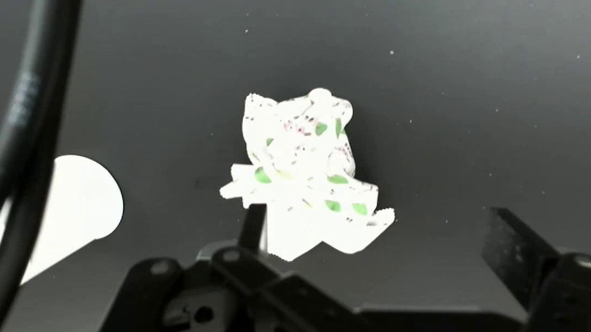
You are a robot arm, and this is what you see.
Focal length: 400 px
Q1. Depth to the spot at pixel (89,297), please. Roughly is fine. Reply in plain English.
A1. Roughly 45 centimetres from the viewpoint.

Q2. Compared with the spot at pixel (220,179), is the spot at pixel (483,96) farther from the camera? Write 1 for yes and 0 for no.
A2. 0

Q3. From where this photo was taken, how far away is the spot at pixel (226,104)? Roughly is fine. Reply in plain English.
A3. Somewhere near 36 centimetres.

Q4. Estimate depth: the spot at pixel (15,23). Roughly is fine. Reply in plain English.
A4. About 36 centimetres.

Q5. I'd like the distance from the camera to the spot at pixel (258,52). Roughly is fine. Reply in plain English.
A5. It's about 34 centimetres away.

Q6. Say the depth of the spot at pixel (423,118). Roughly is fine. Reply in plain English.
A6. About 34 centimetres.

